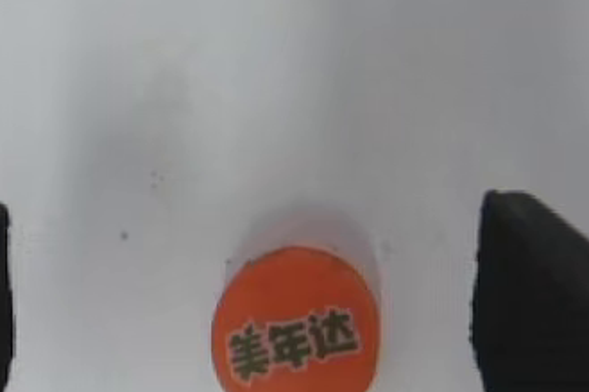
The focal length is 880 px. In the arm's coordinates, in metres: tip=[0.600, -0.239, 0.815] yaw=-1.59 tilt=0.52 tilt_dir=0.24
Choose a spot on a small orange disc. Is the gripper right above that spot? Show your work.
Small orange disc: pixel (296, 315)
Where the gripper would land: (272, 239)
Error right in the image ≈ 0.004 m
Error up in the image ≈ -0.012 m
Image right, in the arm's axes = (cos(yaw), sin(yaw)) = (cos(-1.59), sin(-1.59)) = (-0.019, -1.000)
Image up, in the arm's axes = (-sin(yaw), cos(yaw)) = (1.000, -0.019)
Move = error right × image right + error up × image up = 0.004 × (-0.019, -1.000) + (-0.012) × (1.000, -0.019) = (-0.012, -0.004) m
Target = tip + move = (0.600, -0.239) + (-0.012, -0.004) = (0.588, -0.243) m
Length of the move = √((-0.012)² + (-0.004)²) = 0.013 m
Lined up (within 0.02 m)? 0.013 < 0.02, so yes
